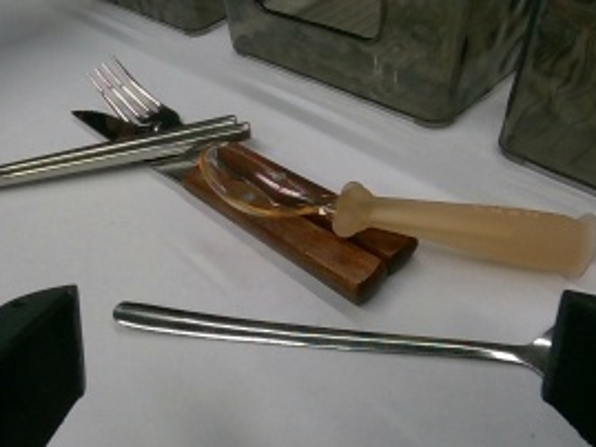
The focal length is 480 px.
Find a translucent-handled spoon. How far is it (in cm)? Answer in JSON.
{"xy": [470, 226], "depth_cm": 15.1}
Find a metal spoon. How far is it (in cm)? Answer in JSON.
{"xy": [315, 335], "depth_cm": 15.3}
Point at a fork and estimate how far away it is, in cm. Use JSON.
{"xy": [127, 98], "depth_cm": 27.1}
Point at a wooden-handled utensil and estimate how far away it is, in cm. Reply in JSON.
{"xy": [304, 226], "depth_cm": 17.2}
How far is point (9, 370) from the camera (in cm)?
6.5
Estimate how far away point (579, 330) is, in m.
0.079
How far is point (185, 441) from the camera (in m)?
0.137
